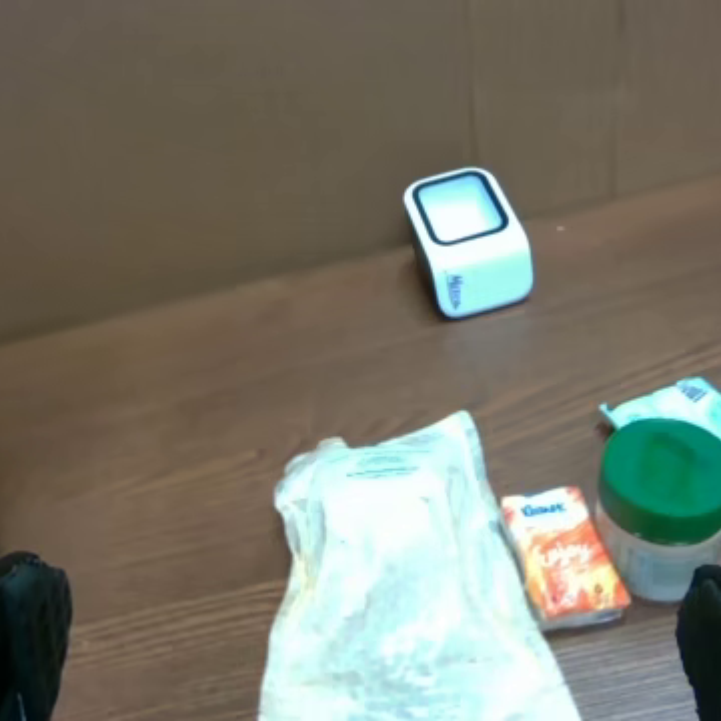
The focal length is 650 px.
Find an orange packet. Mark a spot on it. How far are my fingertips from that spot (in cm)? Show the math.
Where the fingertips would meet: pixel (360, 592), depth ≈ 9.5 cm
Orange packet: pixel (575, 587), depth ≈ 35.2 cm
Ahead = object depth − fingertip depth = 35.2 − 9.5 = 25.7 cm
Right of the fingertips ≈ 11.4 cm
Down from the fingertips ≈ 8.9 cm
Total distance = √(ahead² + right² + down²) = √(25.7² + 11.4² + 8.9²) = 29.5 cm
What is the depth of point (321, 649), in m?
0.350
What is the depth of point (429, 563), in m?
0.379
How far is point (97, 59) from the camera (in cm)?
57.7
